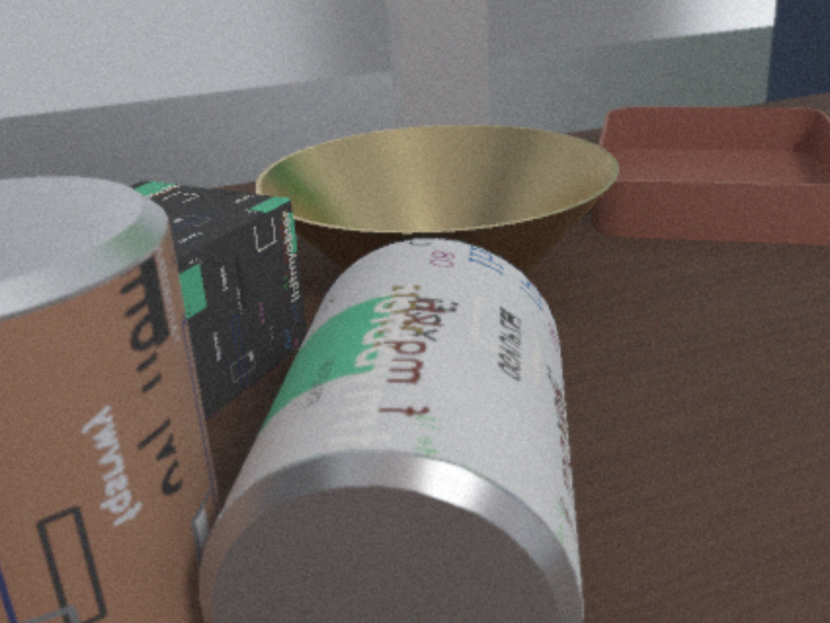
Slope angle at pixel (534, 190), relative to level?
50 degrees
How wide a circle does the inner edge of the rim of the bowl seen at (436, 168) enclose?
158 mm
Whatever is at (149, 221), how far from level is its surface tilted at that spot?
44 degrees
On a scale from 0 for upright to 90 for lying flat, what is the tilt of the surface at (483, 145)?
39 degrees
